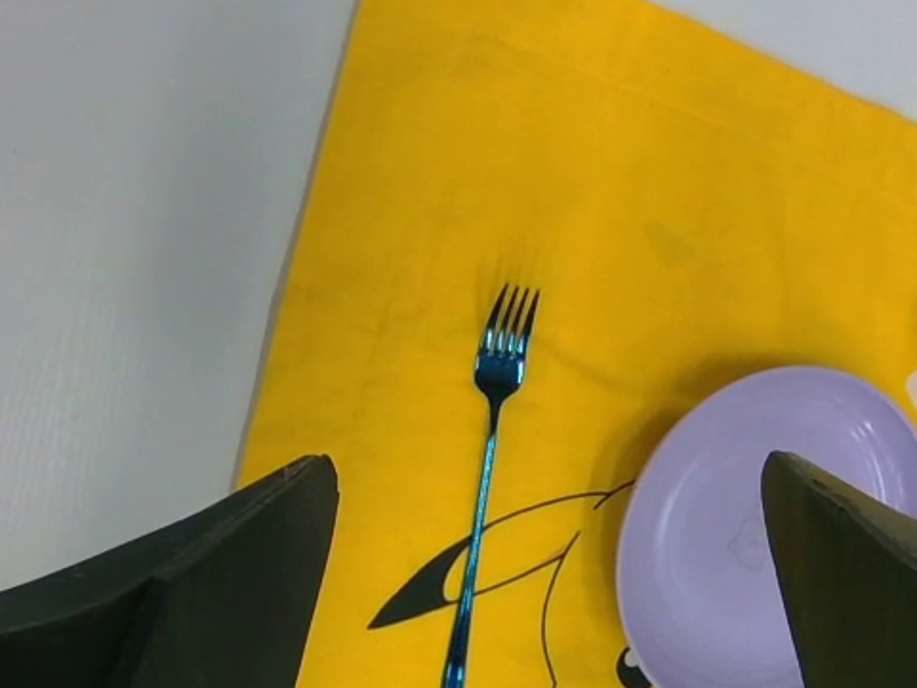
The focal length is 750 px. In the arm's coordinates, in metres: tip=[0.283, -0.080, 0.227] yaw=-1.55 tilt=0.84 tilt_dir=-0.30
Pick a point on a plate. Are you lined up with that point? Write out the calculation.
Plate: at (704, 614)
Going straight down, the gripper lands at: (405, 383)
Error right in the picture ≈ 0.158 m
Error up in the picture ≈ -0.132 m
Picture right, in the arm's axes = (cos(yaw), sin(yaw)) = (cos(-1.55), sin(-1.55)) = (0.021, -1.000)
Picture up, in the arm's axes = (-sin(yaw), cos(yaw)) = (1.000, 0.021)
Move = error right · picture right + error up · picture up = 0.158 · (0.021, -1.000) + (-0.132) · (1.000, 0.021) = (-0.129, -0.161) m
Goal = tip + move = (0.283, -0.080) + (-0.129, -0.161) = (0.154, -0.241) m
Length of the move = √((-0.129)² + (-0.161)²) = 0.206 m
Lined up (within 0.02 m)? 0.206 ≥ 0.02, so no
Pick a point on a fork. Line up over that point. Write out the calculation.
Fork: at (500, 364)
Going straight down, the gripper lands at: (405, 383)
Error right in the picture ≈ 0.045 m
Error up in the picture ≈ 0.007 m
Picture right, in the arm's axes = (cos(yaw), sin(yaw)) = (cos(-1.55), sin(-1.55)) = (0.021, -1.000)
Picture up, in the arm's axes = (-sin(yaw), cos(yaw)) = (1.000, 0.021)
Move = error right · picture right + error up · picture up = 0.045 · (0.021, -1.000) + 0.007 · (1.000, 0.021) = (0.008, -0.045) m
Goal = tip + move = (0.283, -0.080) + (0.008, -0.045) = (0.291, -0.125) m
Length of the move = √(0.008² + (-0.045)²) = 0.046 m
Lined up to begin with (within 0.02 m)? 0.046 ≥ 0.02, so no
